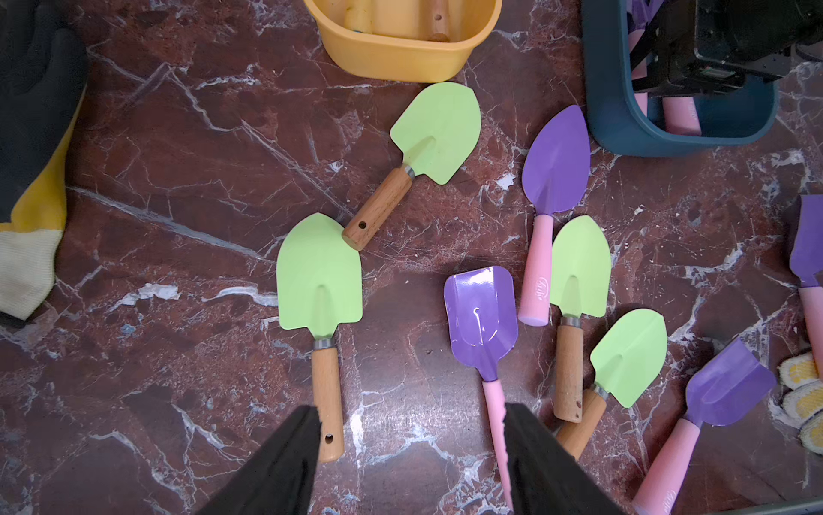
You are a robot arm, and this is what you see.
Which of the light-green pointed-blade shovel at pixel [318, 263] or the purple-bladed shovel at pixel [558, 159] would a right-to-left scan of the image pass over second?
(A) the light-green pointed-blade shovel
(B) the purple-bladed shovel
A
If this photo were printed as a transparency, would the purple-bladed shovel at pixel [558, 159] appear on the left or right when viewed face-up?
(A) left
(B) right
B
